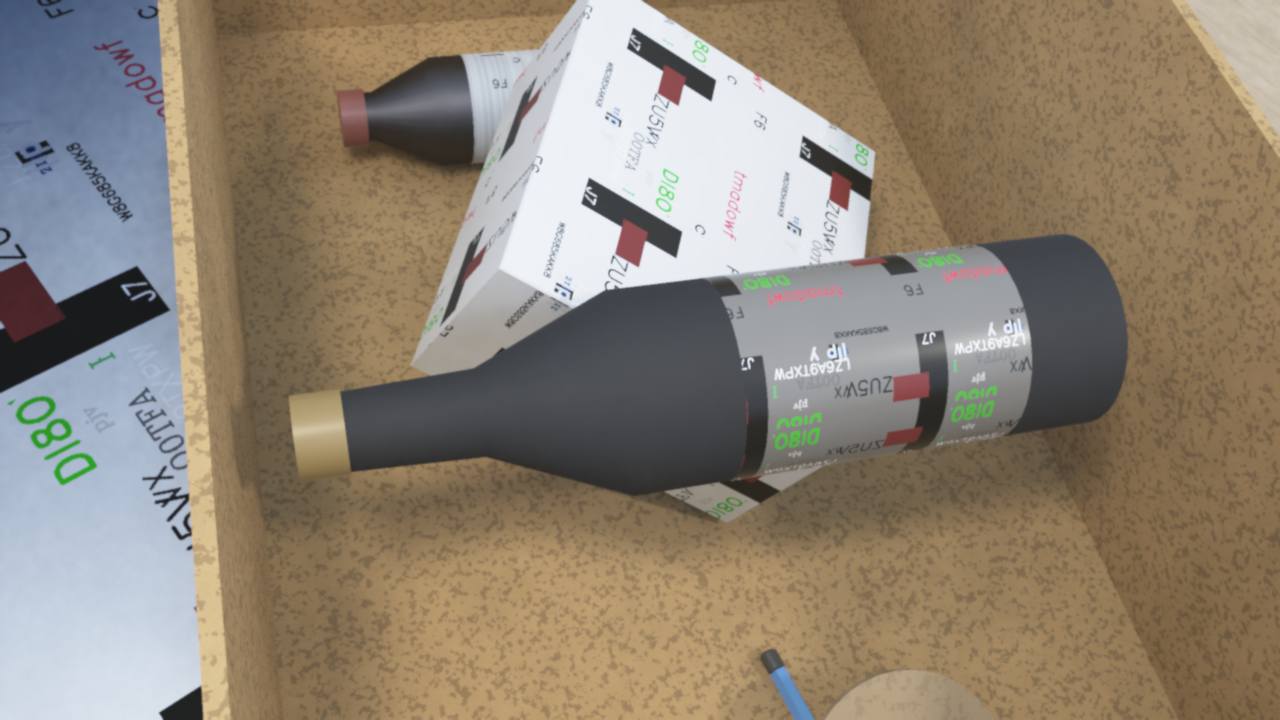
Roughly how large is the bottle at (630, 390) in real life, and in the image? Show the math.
Physical span ≈ 30.1 cm
Endpoints: (293, 433), (1126, 329)
Span in pixels = √((1126 − 293)² + (433 − 329)²) = 839 px
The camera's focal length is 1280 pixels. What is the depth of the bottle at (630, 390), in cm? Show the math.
Depth = focal length × physical span ÷ span in pixels = 1280 × 30.1 ÷ 839 = 45.9 cm
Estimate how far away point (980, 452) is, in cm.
64.8
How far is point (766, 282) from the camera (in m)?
0.459
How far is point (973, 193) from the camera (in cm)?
69.6
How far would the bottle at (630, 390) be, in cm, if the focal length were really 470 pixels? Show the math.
Depth = focal length × physical span ÷ span in pixels = 470 × 30.1 ÷ 839 = 16.9 cm
